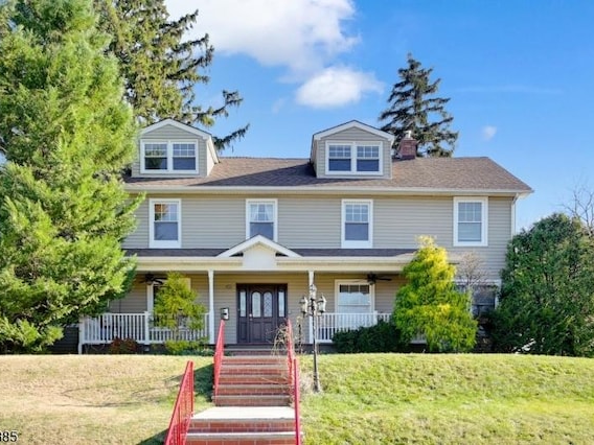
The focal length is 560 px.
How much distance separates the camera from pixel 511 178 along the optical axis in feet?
68.0

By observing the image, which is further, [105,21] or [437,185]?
[105,21]

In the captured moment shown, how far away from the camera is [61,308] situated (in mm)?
16065

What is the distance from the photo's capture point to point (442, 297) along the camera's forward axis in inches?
663

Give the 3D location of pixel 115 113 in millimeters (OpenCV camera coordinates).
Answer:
(-5966, -3593, 18364)

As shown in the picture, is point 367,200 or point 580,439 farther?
point 367,200

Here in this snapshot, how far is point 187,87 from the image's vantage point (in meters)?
33.2

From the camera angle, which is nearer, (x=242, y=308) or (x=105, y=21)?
(x=242, y=308)

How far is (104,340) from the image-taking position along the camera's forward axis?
59.4ft

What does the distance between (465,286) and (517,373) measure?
4.82 meters

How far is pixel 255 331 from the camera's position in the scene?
19607 millimetres

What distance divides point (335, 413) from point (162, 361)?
511 centimetres

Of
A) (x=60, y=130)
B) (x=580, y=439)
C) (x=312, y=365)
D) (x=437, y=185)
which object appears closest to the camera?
(x=580, y=439)

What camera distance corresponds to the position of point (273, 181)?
20.1m

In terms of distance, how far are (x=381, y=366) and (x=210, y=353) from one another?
222 inches

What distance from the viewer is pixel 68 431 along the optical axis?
991 centimetres

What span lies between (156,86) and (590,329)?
79.1 ft

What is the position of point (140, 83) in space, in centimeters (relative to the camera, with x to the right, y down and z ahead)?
(-855, -763, 3055)

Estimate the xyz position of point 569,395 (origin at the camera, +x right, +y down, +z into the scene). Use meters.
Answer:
(6.31, 4.01, 12.95)

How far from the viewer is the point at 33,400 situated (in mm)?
11934

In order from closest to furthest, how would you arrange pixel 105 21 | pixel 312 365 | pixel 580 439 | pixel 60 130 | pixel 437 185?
pixel 580 439
pixel 312 365
pixel 60 130
pixel 437 185
pixel 105 21

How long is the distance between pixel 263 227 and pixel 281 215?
2.58ft

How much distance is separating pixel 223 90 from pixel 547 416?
2701 cm
